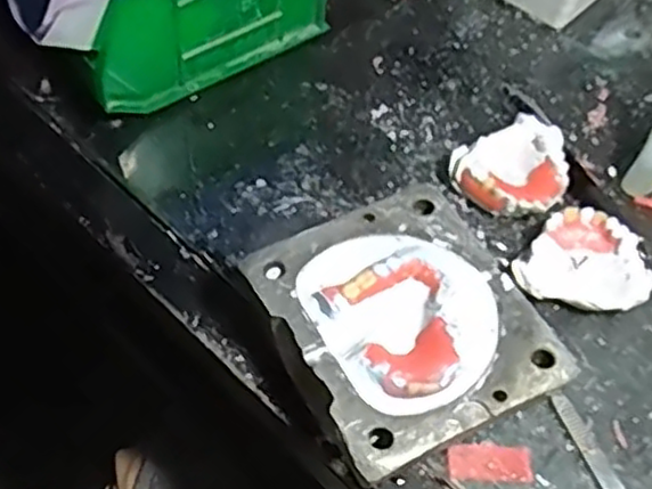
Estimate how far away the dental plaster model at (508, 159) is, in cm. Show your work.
Endpoints: (447, 166), (569, 166)
Real span: about 7.1 cm
Apparent span = 569 - 447 = 122 px
Focal length: about 740 px
Depth = focal length * real span / apparent span = 740 * 7.1 / 122 = 43.1 cm
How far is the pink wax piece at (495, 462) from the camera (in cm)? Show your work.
Endpoints: (446, 462), (531, 462)
Real span: about 4.1 cm
Apparent span = 531 - 446 = 85 px
Depth = focal length * real span / apparent span = 740 * 4.1 / 85 = 35.7 cm
